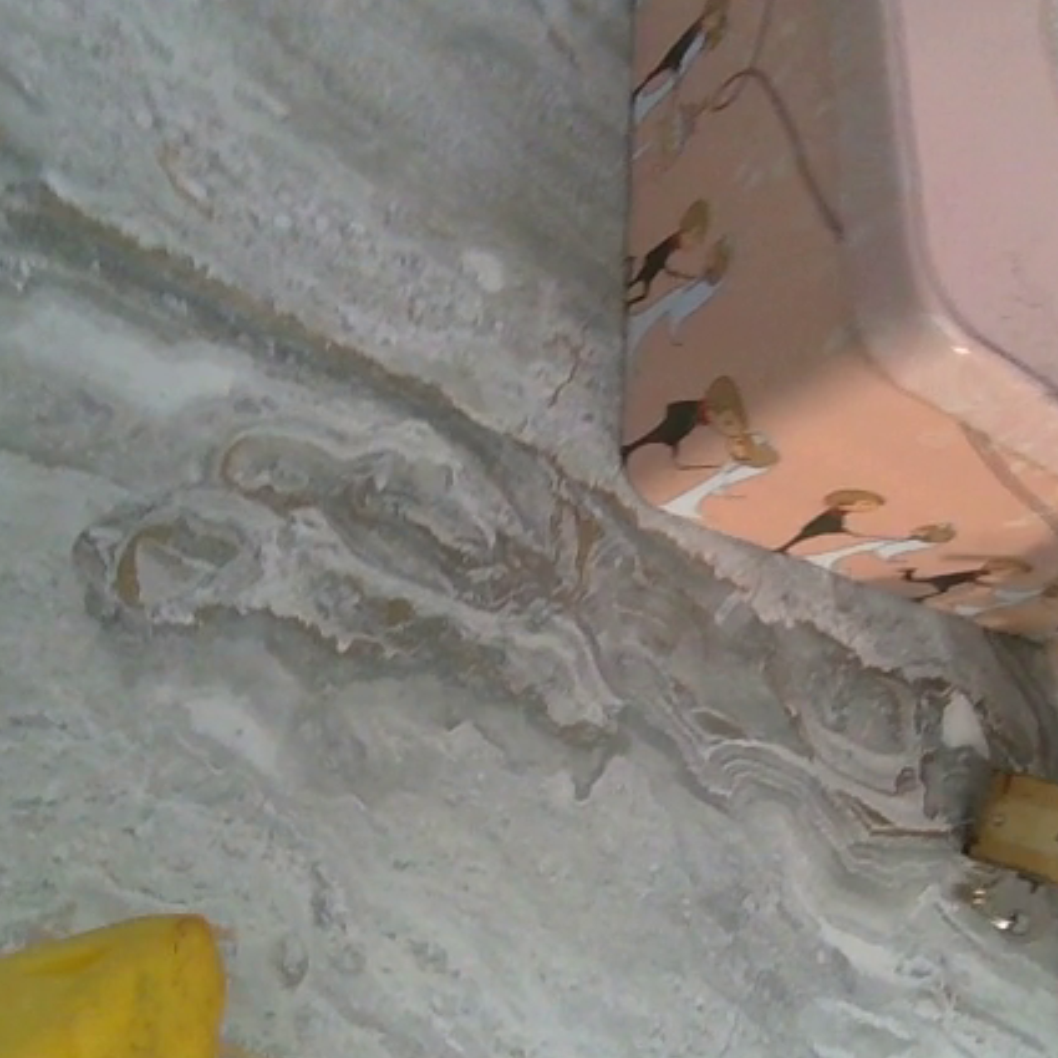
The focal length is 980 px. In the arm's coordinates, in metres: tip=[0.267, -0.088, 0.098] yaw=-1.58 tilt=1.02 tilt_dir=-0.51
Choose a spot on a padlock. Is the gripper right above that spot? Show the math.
Padlock: pixel (1039, 830)
Spot straight below the gripper: (316, 978)
Offset right in the picture ≈ 0.179 m
Offset up in the picture ≈ 0.038 m
Picture right, in the arm's axes = (cos(yaw), sin(yaw)) = (cos(-1.58), sin(-1.58)) = (-0.009, -1.000)
Picture up, in the arm's axes = (-sin(yaw), cos(yaw)) = (1.000, -0.009)
Move = offset right × picture right + offset up × picture up = 0.179 × (-0.009, -1.000) + 0.038 × (1.000, -0.009) = (0.036, -0.179) m
Target = tip + move = (0.267, -0.088) + (0.036, -0.179) = (0.303, -0.267) m
Distance to move = √(0.036² + (-0.179)²) = 0.183 m
Lined up (within 0.02 m)? 0.183 ≥ 0.02, so no
